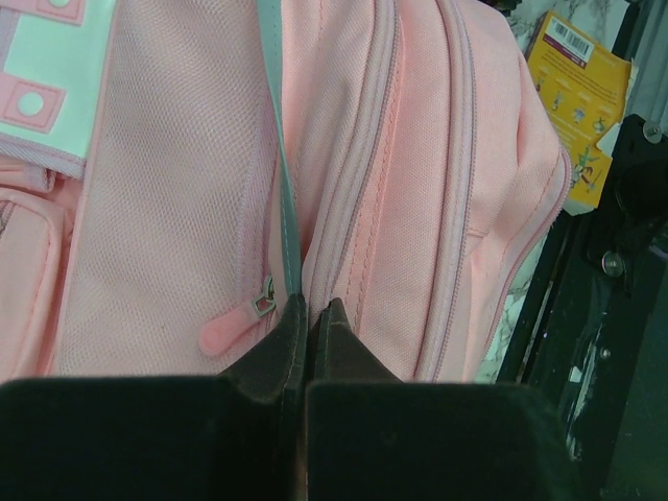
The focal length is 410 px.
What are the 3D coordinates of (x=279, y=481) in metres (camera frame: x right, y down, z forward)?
(-0.009, 0.037, 0.066)

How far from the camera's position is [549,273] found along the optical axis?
1.418 feet

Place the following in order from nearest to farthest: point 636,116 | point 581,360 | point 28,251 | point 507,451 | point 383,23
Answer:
point 507,451, point 383,23, point 28,251, point 581,360, point 636,116

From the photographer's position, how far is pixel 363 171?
0.454ft

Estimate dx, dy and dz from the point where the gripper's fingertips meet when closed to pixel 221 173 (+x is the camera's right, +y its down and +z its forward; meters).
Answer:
(-0.038, -0.050, 0.010)

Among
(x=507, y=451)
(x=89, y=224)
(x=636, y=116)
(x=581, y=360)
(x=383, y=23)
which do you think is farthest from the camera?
(x=636, y=116)

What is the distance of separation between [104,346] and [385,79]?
146 millimetres

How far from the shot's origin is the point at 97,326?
160 millimetres

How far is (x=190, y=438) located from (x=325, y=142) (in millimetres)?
126

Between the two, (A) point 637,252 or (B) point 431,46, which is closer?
(B) point 431,46

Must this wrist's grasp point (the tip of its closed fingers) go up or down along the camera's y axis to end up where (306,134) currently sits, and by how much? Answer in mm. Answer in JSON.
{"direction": "up", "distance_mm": 64}

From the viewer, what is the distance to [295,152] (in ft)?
0.50

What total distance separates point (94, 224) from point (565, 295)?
17.26 inches

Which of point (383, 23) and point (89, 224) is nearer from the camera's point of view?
point (383, 23)

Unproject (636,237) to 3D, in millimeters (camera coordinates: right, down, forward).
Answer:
(340, -21, 459)

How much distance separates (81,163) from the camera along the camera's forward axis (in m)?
0.18

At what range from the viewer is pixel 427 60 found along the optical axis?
15.3 cm

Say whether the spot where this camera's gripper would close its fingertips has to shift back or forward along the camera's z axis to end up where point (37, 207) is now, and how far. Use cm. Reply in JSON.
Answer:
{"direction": "forward", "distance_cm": 4.2}

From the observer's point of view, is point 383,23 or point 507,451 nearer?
point 507,451

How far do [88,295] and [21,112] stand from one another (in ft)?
0.31

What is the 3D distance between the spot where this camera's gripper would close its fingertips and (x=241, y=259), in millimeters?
35

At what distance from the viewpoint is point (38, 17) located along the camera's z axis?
0.635 feet

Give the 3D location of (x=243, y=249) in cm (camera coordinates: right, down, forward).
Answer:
(-3.5, -0.2, 15.6)

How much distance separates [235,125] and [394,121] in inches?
2.41

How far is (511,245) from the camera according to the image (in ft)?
0.61

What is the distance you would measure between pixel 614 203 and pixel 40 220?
526 mm

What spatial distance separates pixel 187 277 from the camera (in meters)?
0.16
